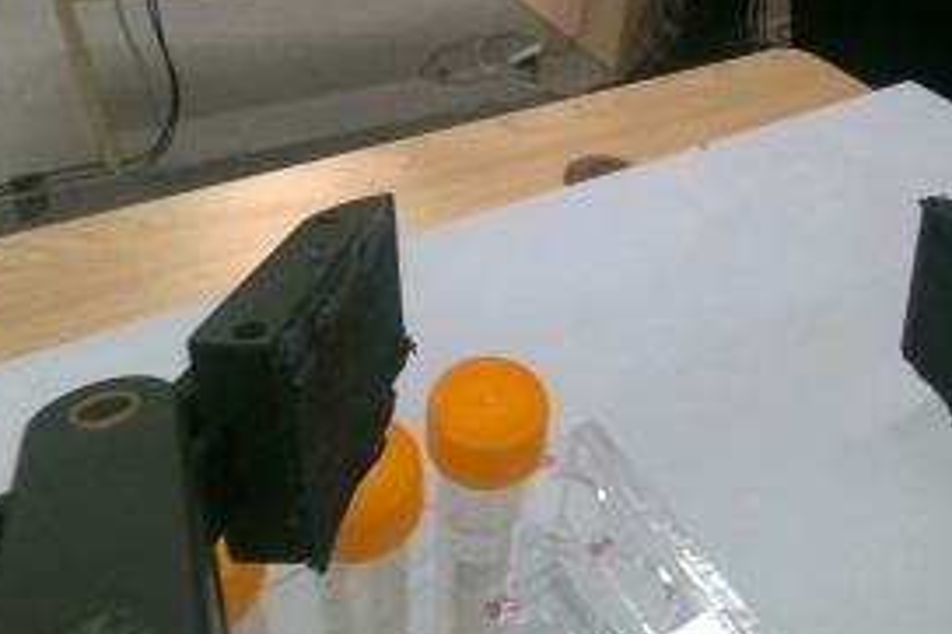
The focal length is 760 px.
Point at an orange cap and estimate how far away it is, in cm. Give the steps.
Pixel: (488, 401)
Endpoints: (488, 359), (488, 488)
Size in the image = 488 - 359 = 129 px
Actual size ~ 2.2 cm
Distance from the camera = focal length * actual size / size in the image = 760 * 2.2 / 129 = 13.0 cm
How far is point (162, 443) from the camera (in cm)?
6.0
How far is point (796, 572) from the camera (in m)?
0.24
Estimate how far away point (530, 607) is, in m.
0.15
